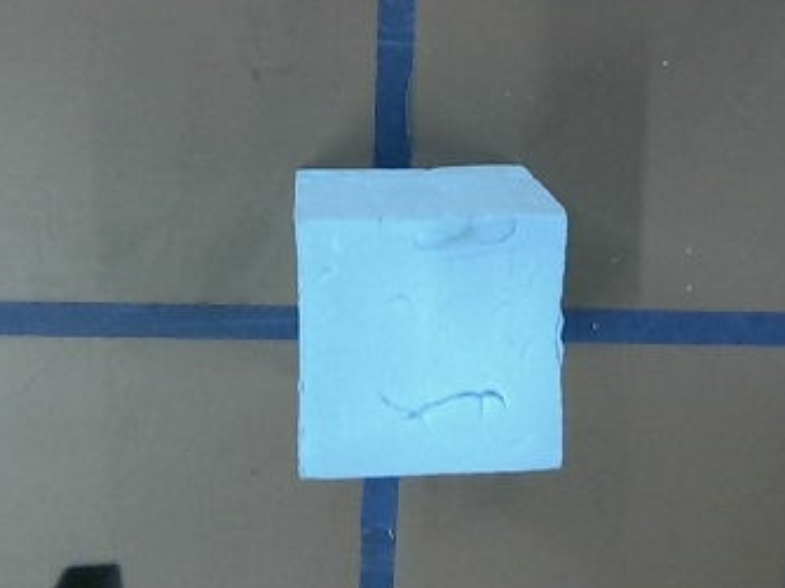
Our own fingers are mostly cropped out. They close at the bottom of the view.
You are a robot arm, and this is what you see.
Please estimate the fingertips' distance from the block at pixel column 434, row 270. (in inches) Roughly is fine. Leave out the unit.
3
